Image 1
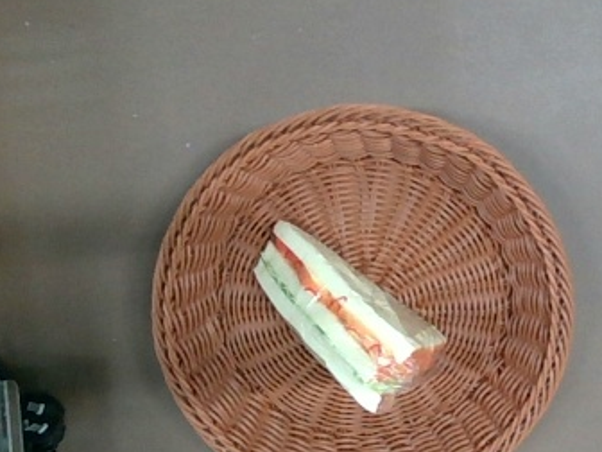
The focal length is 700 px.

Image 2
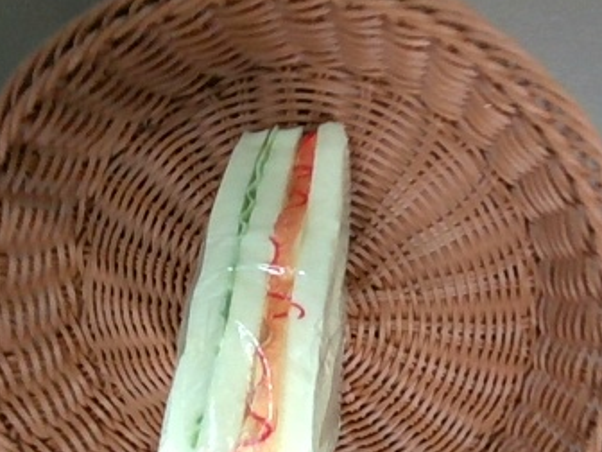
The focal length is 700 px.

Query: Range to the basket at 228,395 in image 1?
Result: 52.8 cm.
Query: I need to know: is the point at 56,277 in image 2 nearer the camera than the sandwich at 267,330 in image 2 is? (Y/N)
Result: N.
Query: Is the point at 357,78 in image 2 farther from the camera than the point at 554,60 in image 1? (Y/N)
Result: N.
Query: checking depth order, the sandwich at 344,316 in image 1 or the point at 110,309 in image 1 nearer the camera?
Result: The sandwich at 344,316 in image 1.
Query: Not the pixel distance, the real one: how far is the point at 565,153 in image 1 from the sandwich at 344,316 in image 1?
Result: 21.0 cm.
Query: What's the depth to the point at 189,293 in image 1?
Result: 51.1 cm.
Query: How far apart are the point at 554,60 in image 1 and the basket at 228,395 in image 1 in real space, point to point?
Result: 34.5 cm.
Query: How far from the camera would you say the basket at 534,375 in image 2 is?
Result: 30.4 cm.
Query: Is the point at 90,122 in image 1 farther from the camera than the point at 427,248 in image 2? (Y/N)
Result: Y.
